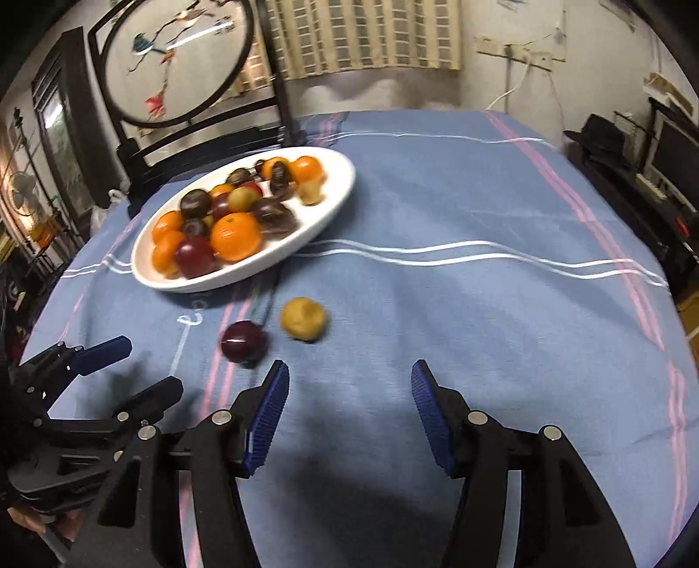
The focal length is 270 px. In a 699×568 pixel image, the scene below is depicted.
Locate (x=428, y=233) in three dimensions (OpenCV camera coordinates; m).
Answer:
(0.064, -0.053, 0.212)

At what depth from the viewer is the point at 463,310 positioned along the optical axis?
0.535 feet

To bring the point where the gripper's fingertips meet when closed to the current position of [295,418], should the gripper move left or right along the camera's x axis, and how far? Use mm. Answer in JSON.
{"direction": "left", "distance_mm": 31}

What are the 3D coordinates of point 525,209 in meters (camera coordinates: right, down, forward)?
(0.180, -0.091, 0.225)

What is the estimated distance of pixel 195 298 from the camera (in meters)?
0.205

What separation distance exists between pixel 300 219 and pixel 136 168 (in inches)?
17.48

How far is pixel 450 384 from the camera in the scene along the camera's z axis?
13.6cm

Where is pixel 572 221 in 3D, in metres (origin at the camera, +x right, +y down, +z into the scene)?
(0.228, -0.078, 0.199)

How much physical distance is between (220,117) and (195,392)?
1.322ft

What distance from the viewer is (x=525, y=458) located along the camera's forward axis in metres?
0.059

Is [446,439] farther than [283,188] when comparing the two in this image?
No

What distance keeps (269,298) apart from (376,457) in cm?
13.3

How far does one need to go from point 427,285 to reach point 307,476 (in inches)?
5.56

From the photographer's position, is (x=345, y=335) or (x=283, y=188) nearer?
(x=345, y=335)

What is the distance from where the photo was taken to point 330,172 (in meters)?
0.269

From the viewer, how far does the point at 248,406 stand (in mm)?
83

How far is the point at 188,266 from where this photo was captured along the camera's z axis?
185 millimetres

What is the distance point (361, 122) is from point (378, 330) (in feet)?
1.497

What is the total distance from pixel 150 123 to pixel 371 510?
0.571 metres

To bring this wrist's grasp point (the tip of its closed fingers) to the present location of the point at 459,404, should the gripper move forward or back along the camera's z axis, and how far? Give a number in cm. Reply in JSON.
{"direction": "back", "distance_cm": 4.6}

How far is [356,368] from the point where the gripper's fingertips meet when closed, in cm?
2.2

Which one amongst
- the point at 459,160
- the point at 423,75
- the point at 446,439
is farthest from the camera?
the point at 423,75

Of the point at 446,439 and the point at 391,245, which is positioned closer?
the point at 446,439

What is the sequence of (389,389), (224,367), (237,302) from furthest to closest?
(237,302), (224,367), (389,389)

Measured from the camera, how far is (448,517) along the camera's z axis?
8.9 centimetres

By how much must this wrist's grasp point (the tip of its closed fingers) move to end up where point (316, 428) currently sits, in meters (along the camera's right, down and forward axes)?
(-0.020, 0.033, 0.001)

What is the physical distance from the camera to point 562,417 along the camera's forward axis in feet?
0.349
